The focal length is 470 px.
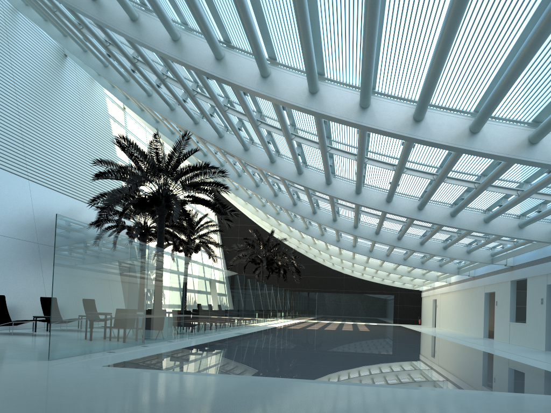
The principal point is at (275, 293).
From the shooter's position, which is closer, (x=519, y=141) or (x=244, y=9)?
(x=244, y=9)

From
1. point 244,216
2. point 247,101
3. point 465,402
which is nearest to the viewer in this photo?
point 465,402

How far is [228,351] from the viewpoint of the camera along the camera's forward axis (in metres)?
11.7

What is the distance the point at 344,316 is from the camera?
43548 mm

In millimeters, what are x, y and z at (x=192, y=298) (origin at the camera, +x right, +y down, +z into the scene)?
(-2804, 151, 15926)

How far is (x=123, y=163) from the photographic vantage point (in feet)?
89.4

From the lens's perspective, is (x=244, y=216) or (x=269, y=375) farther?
(x=244, y=216)

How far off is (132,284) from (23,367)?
4230 millimetres

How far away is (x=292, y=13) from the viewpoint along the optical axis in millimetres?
6888

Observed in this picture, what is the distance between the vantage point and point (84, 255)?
9370 mm

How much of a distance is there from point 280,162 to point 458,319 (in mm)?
18819

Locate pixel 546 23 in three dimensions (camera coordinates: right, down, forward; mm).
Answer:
(2862, -2846, 4945)

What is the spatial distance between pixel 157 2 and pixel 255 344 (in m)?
9.13

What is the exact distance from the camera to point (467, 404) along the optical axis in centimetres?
589

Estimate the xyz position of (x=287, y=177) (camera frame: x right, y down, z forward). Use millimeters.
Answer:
(379, -3638, 14700)

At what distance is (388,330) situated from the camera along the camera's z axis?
29.3 metres

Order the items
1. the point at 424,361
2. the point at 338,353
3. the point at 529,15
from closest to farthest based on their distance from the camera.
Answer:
the point at 424,361
the point at 338,353
the point at 529,15

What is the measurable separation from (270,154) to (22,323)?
9200 mm

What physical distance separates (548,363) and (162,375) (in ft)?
31.8

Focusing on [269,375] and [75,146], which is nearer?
[269,375]

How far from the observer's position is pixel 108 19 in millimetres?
9094

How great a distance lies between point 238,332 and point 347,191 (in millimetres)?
8346

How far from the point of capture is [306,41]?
22.3ft
